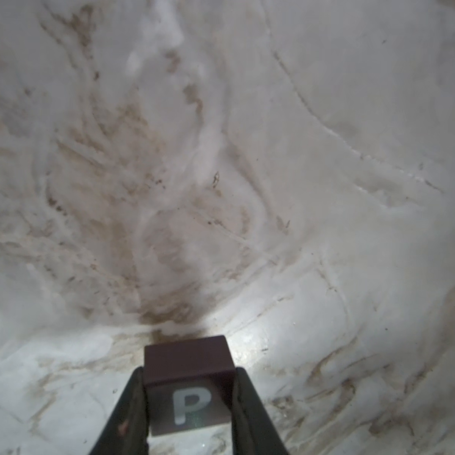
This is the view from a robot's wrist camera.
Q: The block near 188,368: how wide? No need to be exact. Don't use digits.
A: Three centimetres
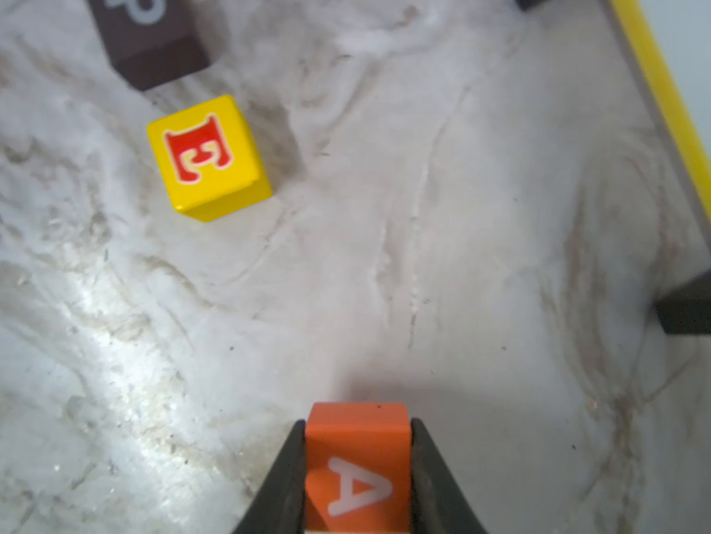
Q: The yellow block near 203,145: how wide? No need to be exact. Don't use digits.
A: Three centimetres
